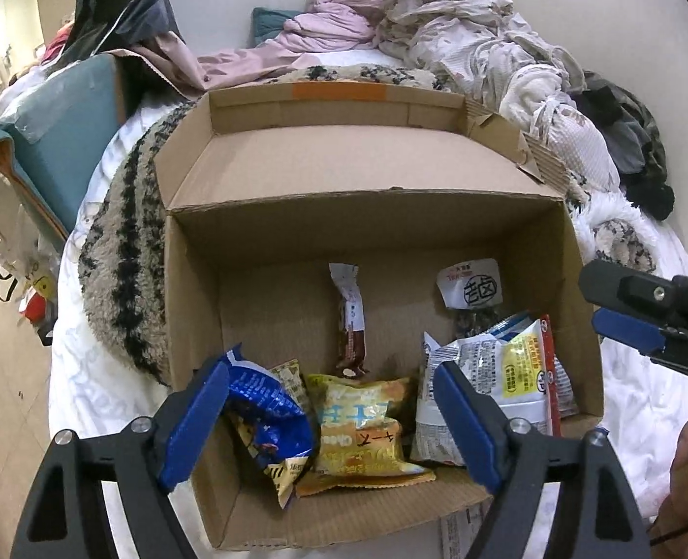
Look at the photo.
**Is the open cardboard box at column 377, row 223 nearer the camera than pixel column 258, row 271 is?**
Yes

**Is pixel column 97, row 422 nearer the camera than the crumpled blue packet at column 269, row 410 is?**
No

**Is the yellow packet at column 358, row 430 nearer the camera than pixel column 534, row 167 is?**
Yes

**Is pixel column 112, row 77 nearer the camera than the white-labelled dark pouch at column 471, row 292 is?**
No

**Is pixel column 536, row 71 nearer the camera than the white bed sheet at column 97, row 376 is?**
No

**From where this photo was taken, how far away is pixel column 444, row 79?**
608 mm from the camera.

